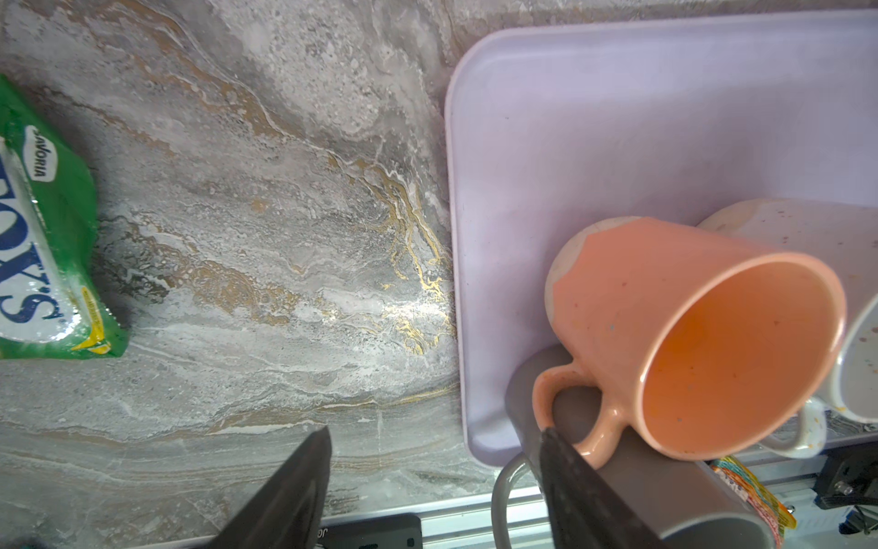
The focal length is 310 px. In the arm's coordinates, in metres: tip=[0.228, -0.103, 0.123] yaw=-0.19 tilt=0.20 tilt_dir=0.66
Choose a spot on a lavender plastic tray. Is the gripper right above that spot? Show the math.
Lavender plastic tray: at (618, 119)
Where the gripper would land: (413, 296)
Gap right in the picture ≈ 0.122 m
Gap up in the picture ≈ 0.099 m
Picture right, in the arm's axes = (cos(yaw), sin(yaw)) = (cos(-0.19), sin(-0.19)) = (0.982, -0.189)
Picture up, in the arm's axes = (-sin(yaw), cos(yaw)) = (0.189, 0.982)
Move = gap right · picture right + gap up · picture up = 0.122 · (0.982, -0.189) + 0.099 · (0.189, 0.982) = (0.139, 0.074) m
Target = tip + move = (0.228, -0.103) + (0.139, 0.074) = (0.367, -0.029) m
Distance to move = √(0.139² + 0.074²) = 0.157 m
Lined up (within 0.02 m)? 0.157 ≥ 0.02, so no
